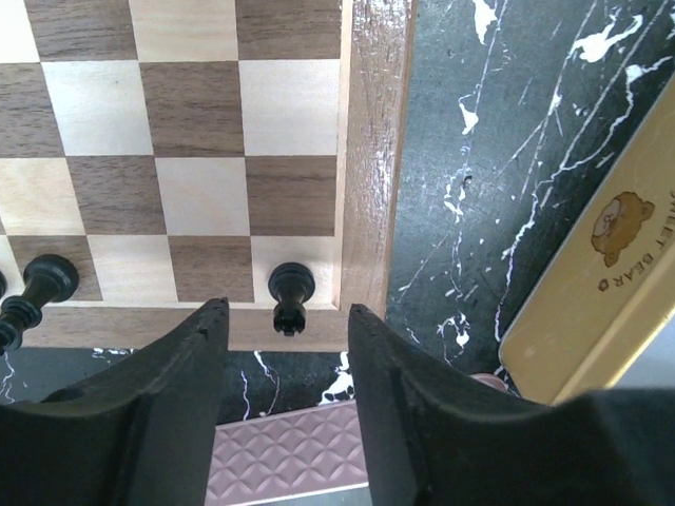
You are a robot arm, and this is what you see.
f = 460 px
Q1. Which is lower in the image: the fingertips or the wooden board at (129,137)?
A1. The fingertips

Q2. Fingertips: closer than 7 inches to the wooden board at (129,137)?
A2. Yes

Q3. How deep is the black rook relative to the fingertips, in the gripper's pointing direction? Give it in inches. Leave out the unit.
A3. 0.5

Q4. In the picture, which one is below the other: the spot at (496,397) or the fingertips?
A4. The spot at (496,397)

